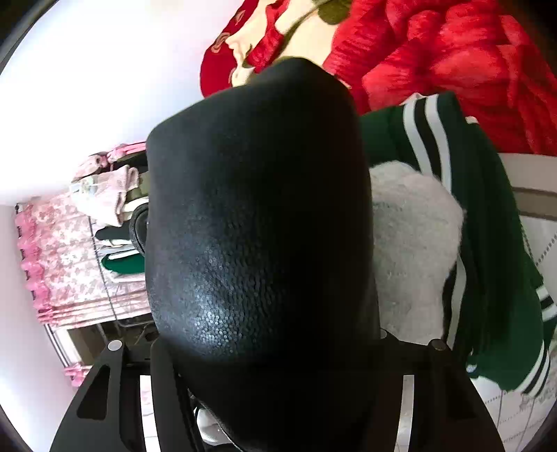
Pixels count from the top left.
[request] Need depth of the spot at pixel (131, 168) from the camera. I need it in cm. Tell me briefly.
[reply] Roughly 112.2 cm from the viewpoint.
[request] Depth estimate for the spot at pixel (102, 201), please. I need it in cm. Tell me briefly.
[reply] It's 107.0 cm away.
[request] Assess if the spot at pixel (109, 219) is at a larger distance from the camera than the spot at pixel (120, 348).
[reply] yes
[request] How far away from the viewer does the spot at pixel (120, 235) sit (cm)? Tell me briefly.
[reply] Somewhere near 118.7 cm.
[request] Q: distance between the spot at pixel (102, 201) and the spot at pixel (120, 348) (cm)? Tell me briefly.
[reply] Around 147.5 cm.
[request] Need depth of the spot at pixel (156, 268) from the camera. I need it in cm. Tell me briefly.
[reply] I'd say 6.9 cm.
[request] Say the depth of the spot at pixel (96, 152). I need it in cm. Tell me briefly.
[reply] That's 107.4 cm.
